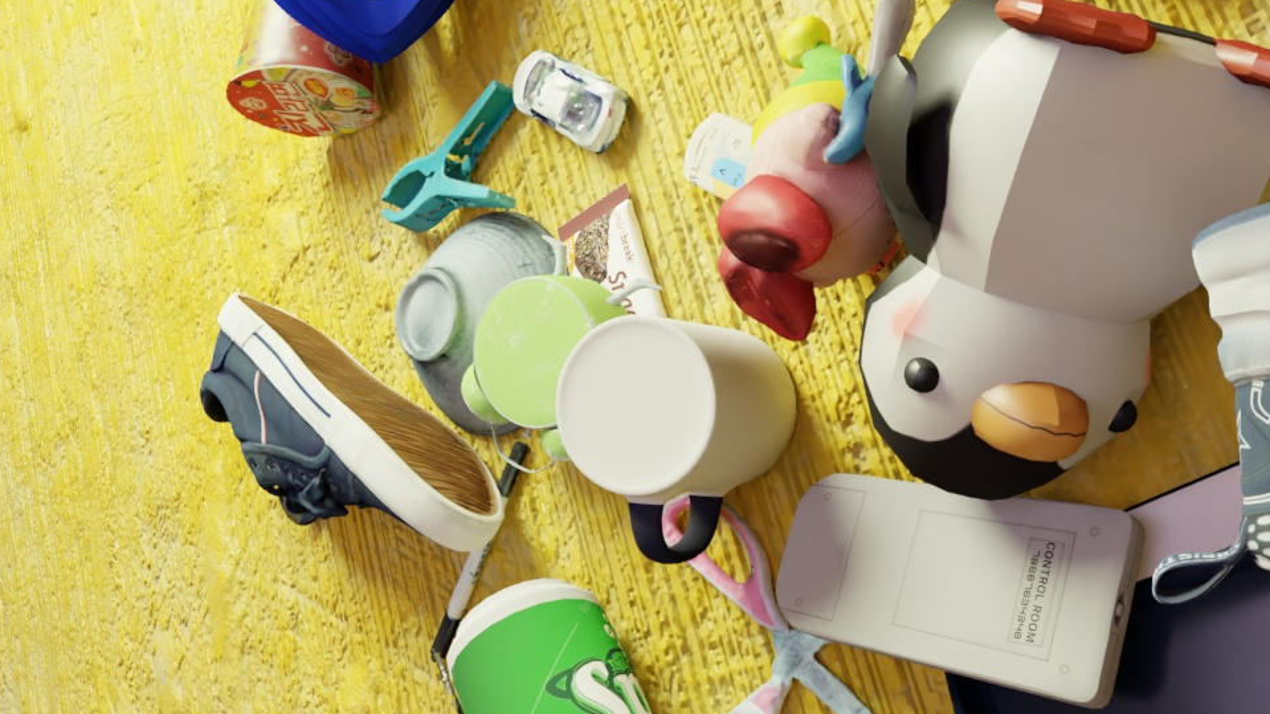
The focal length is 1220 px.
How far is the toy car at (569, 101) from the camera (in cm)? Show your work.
Endpoints: (517, 69), (620, 130)
Actual span ≈ 6.8 cm
Span in pixels = sqrt((620 - 517)^2 + (130 - 69)^2) = 120 px
Distance = focal length * actual span / span in pixels = 1220 * 6.8 / 120 = 69.1 cm
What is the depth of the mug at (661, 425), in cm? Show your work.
Endpoints: (675, 319), (675, 564)
Actual span ≈ 11.3 cm
Span in pixels = 564 - 319 = 245 px
Distance = focal length * actual span / span in pixels = 1220 * 11.3 / 245 = 56.3 cm
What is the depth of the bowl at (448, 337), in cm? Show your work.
Endpoints: (511, 211), (458, 427)
Actual span ≈ 13.0 cm
Span in pixels = sqrt((511 - 458)^2 + (427 - 211)^2) = 222 px
Distance = focal length * actual span / span in pixels = 1220 * 13.0 / 222 = 71.4 cm
